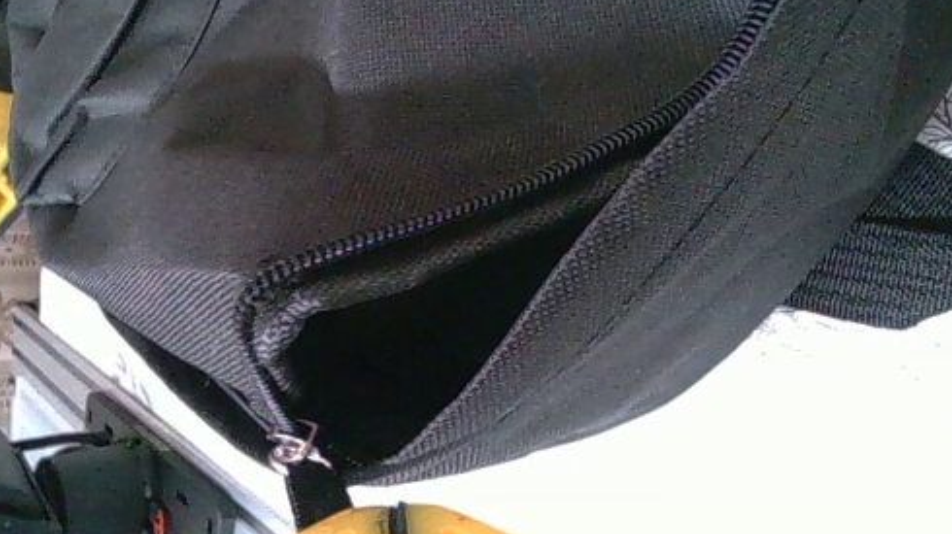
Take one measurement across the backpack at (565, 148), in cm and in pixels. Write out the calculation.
Real span ≈ 29.1 cm
Opposite edges: (10, 148), (923, 148)
Span in the image = 923 − 10 = 913 px
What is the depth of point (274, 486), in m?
0.391
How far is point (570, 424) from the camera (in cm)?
14.0
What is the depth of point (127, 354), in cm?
52.3
